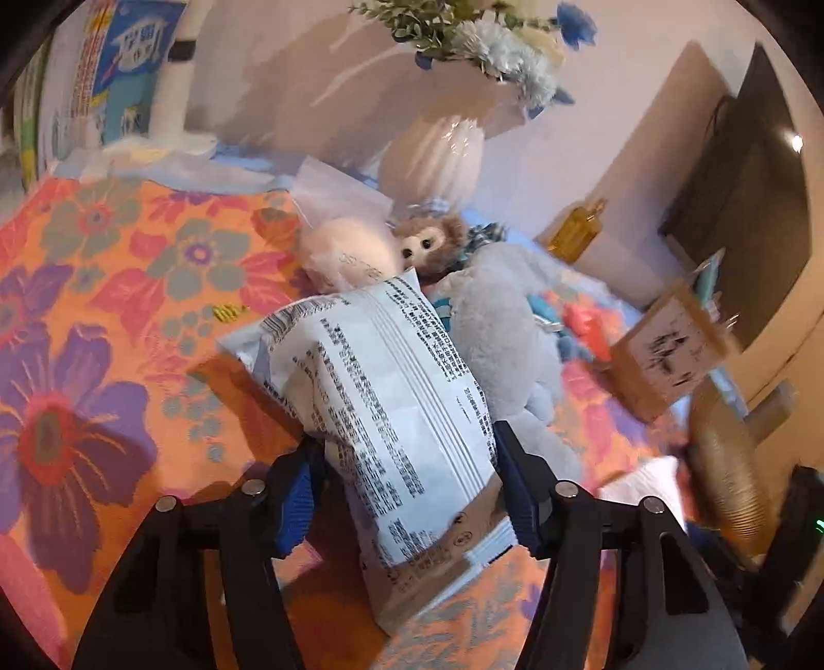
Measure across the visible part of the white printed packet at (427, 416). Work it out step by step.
Actual span ≈ 5.3 cm
Endpoints: (335, 469), (479, 387)
Span in the image = √((479 - 335)² + (469 - 387)²) = 166 px
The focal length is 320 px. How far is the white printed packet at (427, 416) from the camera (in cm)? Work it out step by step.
Depth = focal length × actual span / span in the image = 320 × 5.3 / 166 = 10.2 cm
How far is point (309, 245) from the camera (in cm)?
15.6
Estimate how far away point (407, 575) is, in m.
0.079
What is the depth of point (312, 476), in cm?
9.1
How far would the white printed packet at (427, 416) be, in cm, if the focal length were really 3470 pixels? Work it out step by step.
Depth = focal length × actual span / span in the image = 3470 × 5.3 / 166 = 110.8 cm
